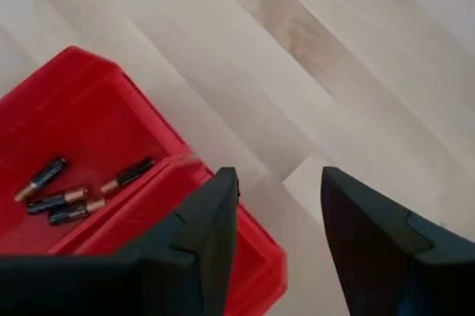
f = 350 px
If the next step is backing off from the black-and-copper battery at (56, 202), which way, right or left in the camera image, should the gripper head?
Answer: Right.
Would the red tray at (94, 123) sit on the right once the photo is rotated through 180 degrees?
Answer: Yes.
